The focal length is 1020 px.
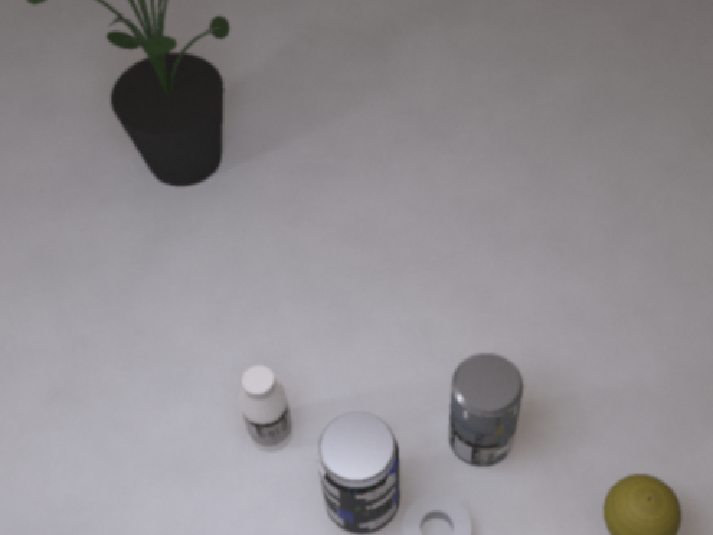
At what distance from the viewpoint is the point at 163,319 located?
3.757ft

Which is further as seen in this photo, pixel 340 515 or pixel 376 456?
pixel 340 515

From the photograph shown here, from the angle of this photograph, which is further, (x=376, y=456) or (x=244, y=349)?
(x=244, y=349)

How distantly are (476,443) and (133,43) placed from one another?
0.553 m

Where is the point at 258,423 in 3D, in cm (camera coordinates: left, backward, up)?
(9.4, -99.4, -15.0)

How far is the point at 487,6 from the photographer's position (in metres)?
1.412

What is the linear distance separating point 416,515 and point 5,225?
60.8 cm

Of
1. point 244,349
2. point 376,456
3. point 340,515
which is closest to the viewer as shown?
point 376,456

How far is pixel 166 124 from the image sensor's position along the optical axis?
3.782 ft

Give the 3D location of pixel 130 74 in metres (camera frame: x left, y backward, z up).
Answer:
(0.264, -1.200, 0.225)

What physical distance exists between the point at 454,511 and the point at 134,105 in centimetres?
57.4

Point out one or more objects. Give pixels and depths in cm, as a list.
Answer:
- jar [359,472]: 89.7 cm
- can [484,408]: 93.1 cm
- bottle [265,410]: 97.9 cm

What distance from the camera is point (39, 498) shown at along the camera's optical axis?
3.386ft

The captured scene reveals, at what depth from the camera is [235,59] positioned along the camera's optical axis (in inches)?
54.04

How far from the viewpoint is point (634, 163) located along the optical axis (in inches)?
48.90

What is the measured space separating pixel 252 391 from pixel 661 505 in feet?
1.280

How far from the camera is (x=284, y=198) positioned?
123.5cm

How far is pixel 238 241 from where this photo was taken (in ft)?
3.942
